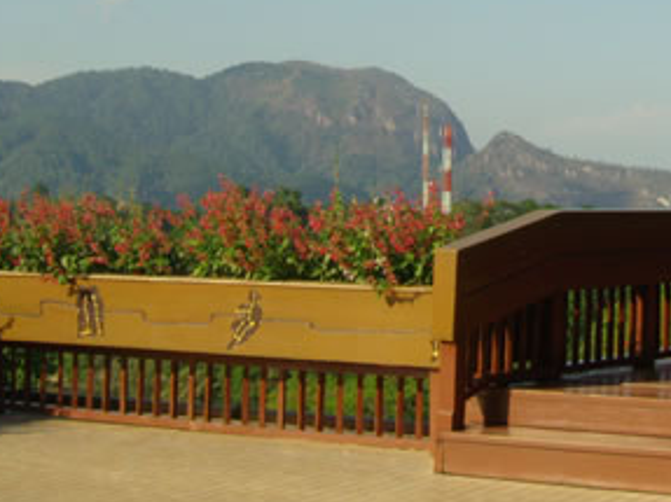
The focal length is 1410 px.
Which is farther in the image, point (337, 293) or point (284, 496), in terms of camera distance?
point (337, 293)

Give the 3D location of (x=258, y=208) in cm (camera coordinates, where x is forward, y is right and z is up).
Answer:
(1038, -55, 31)

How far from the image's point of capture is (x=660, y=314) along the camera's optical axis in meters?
10.7

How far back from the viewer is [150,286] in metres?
10.4

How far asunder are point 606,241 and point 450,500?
283 centimetres

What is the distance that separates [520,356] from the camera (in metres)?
9.49

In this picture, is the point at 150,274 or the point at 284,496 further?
the point at 150,274

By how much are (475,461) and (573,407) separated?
686mm

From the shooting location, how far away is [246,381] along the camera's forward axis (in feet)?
33.6

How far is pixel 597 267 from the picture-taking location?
9.90m

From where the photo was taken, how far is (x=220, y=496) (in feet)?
26.4

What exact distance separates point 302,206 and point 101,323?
1718 millimetres

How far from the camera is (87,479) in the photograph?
8.55 m

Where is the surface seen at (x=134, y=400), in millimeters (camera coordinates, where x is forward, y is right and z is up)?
(10997, -1492, -1109)

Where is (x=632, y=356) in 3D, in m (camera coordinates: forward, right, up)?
(10.44, 2.21, -0.79)

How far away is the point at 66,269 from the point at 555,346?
3714 millimetres

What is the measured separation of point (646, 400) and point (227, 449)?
2839 millimetres

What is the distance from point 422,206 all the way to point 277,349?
1.39 metres

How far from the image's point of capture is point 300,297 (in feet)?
31.9

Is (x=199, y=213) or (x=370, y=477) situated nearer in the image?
(x=370, y=477)

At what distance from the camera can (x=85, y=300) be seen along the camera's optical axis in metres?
10.7
